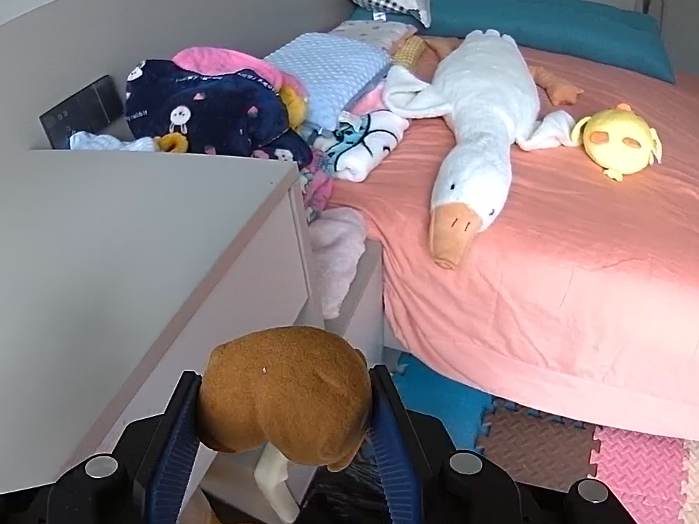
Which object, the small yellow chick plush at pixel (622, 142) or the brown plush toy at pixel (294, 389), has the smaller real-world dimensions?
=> brown plush toy
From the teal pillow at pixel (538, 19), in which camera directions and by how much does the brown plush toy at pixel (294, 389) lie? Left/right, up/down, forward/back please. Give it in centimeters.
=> 100.0 left, then 102.3 down, then 123.2 back
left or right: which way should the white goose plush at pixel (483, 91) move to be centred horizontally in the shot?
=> left
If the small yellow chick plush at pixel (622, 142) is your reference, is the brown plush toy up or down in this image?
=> down
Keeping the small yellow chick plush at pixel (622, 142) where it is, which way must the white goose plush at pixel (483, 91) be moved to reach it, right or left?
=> right
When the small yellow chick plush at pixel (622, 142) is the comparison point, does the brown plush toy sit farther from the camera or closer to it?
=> closer
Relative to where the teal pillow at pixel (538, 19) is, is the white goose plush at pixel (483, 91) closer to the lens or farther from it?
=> closer
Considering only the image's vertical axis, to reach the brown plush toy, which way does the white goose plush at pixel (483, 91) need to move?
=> down
